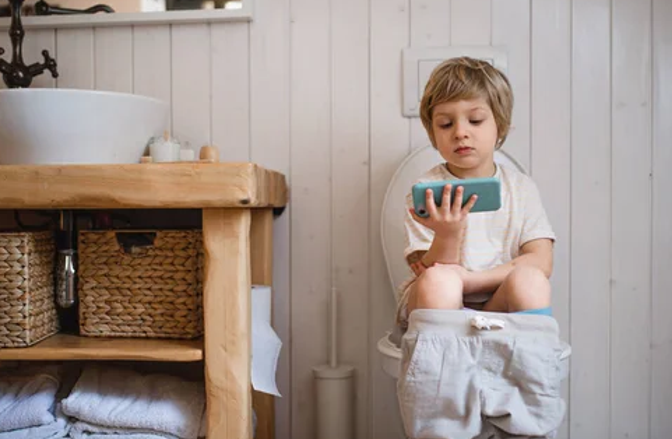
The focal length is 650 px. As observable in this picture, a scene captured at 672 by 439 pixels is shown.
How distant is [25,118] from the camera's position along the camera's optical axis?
130 cm

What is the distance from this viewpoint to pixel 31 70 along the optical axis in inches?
63.1

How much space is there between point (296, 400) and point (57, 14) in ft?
3.87

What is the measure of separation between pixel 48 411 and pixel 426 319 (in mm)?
830

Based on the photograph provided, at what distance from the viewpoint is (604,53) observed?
1645 mm

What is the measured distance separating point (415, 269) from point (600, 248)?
63 centimetres

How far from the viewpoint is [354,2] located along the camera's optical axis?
1.68 metres

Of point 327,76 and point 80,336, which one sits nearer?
point 80,336

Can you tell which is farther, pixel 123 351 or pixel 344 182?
pixel 344 182

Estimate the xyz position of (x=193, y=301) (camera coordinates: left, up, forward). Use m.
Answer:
(0.30, -0.17, 1.38)

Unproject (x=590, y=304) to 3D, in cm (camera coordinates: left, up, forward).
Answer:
(-65, -22, 165)

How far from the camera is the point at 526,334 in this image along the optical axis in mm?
1052

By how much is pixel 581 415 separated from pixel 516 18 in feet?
3.36

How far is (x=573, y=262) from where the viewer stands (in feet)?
5.44

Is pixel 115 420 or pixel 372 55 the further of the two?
pixel 372 55

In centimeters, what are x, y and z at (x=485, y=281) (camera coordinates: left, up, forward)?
(-27, -11, 119)

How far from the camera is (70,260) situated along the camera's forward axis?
4.77ft

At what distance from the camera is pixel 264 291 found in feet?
4.93

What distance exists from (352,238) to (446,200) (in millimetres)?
604

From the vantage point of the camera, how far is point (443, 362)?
1052mm

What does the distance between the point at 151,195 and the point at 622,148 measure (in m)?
1.16
